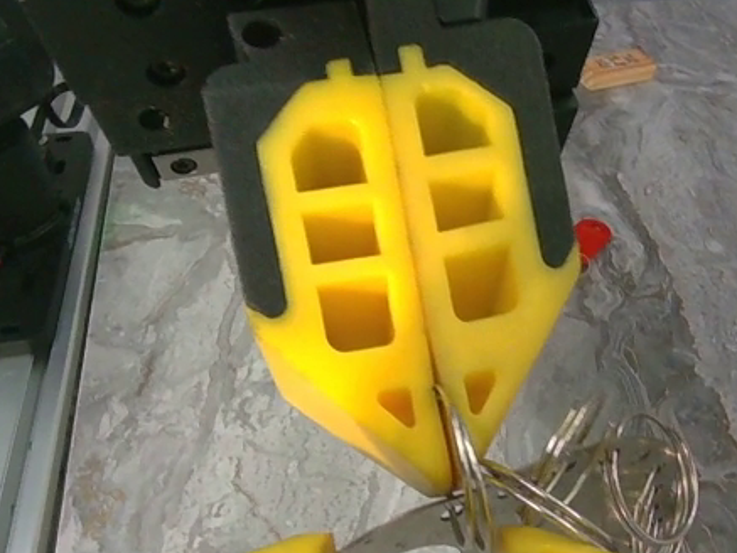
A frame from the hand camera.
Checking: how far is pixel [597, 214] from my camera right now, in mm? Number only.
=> 414
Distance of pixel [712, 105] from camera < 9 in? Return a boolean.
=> False
